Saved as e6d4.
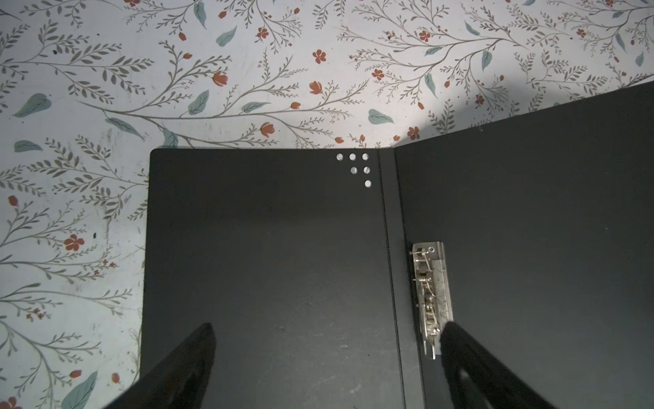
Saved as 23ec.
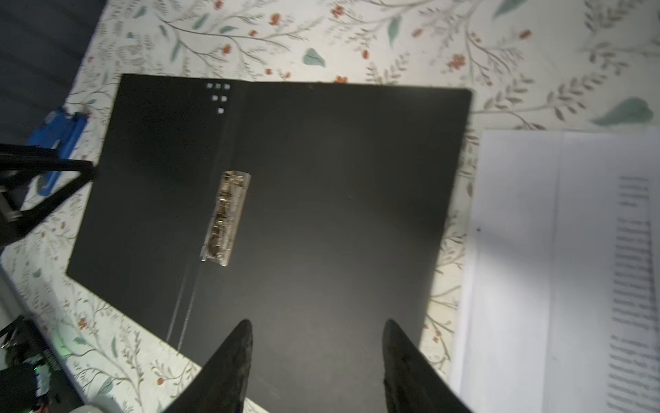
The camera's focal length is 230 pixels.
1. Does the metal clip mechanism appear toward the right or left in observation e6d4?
right
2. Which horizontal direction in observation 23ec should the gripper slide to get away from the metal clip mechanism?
right
